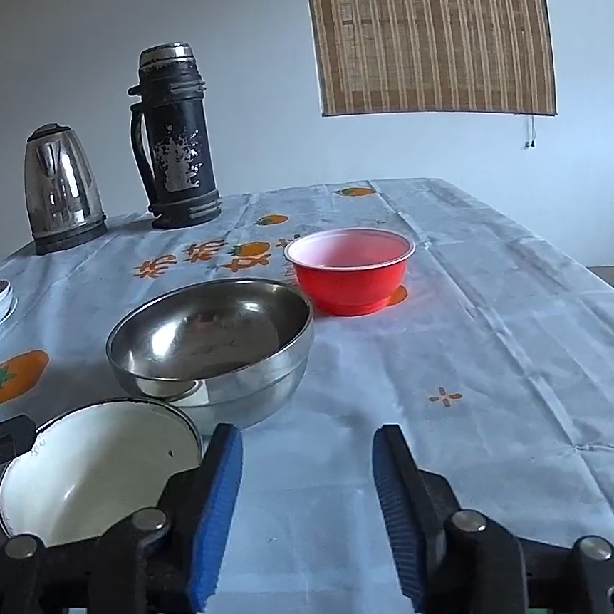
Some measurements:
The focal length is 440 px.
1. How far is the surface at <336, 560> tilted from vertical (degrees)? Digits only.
90
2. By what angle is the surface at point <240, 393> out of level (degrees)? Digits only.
78
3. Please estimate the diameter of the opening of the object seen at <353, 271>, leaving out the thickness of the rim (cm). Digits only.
10.5
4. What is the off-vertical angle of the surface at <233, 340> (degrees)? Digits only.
66
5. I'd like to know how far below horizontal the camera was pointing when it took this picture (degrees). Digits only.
26
